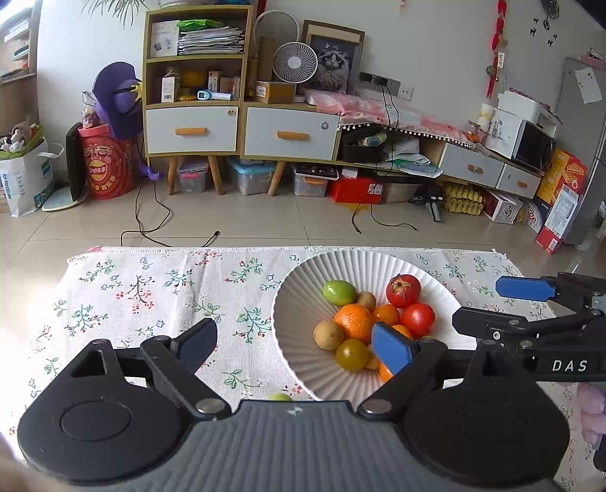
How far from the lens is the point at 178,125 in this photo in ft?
2.96

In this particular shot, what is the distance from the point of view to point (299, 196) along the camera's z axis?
1.22 m

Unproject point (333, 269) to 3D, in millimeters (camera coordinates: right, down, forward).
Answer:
(43, 11, 309)

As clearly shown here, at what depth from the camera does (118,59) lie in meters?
0.83

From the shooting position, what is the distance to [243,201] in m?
1.14

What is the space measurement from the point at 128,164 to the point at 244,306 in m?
1.11

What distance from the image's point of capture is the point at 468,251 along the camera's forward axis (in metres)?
0.45

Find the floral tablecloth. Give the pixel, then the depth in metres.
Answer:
(151,295), 0.290 metres

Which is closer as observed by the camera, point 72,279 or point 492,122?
point 72,279

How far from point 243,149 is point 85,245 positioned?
69.6cm

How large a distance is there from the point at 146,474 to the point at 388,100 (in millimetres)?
1335

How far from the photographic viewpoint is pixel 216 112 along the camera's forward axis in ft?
2.95

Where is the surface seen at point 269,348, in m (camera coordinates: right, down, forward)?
(-0.024, 0.086, 0.262)

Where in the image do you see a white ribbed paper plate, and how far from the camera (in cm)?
(447,298), 28.5 cm

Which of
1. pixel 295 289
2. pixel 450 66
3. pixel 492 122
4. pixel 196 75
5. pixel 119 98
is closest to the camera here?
pixel 295 289

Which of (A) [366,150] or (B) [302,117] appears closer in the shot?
(B) [302,117]

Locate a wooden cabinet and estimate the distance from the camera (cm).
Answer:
(242, 129), 96.1 cm

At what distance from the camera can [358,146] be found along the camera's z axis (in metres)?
1.06

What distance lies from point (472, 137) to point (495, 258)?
3.733ft

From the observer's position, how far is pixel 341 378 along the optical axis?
217 millimetres

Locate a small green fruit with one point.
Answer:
(279,397)
